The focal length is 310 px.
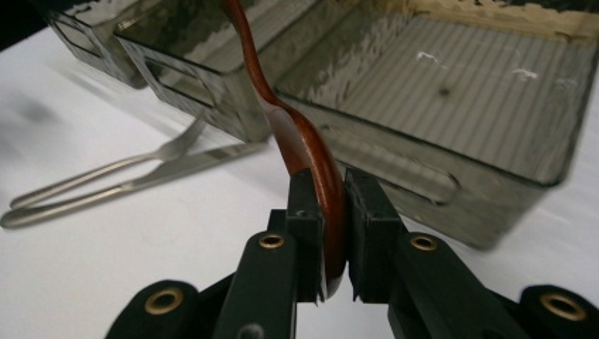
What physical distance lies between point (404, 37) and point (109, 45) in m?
0.300

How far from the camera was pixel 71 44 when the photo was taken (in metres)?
0.364

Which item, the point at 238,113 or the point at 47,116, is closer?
the point at 238,113

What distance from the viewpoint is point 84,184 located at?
0.271m

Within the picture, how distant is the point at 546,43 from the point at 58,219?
1.515 ft

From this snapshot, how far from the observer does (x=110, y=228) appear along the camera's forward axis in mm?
238

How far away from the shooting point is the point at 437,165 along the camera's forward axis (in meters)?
0.152

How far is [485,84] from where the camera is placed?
265 millimetres

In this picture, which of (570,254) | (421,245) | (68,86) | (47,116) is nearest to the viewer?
(421,245)

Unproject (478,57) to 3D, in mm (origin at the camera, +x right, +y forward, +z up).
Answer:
(169, 287, 107)

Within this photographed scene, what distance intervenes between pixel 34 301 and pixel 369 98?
30.1cm

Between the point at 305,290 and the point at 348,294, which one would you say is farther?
the point at 348,294

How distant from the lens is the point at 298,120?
0.108 meters

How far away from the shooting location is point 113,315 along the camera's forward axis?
19.8 centimetres

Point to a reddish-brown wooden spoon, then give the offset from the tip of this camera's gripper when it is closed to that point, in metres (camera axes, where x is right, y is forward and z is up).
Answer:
(311, 151), offset (-0.005, -0.016, 0.014)

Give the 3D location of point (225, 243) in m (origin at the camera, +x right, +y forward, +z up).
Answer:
(-0.051, 0.214, -0.051)

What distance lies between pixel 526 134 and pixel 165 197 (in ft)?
0.928

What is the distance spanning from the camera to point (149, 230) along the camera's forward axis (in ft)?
0.757
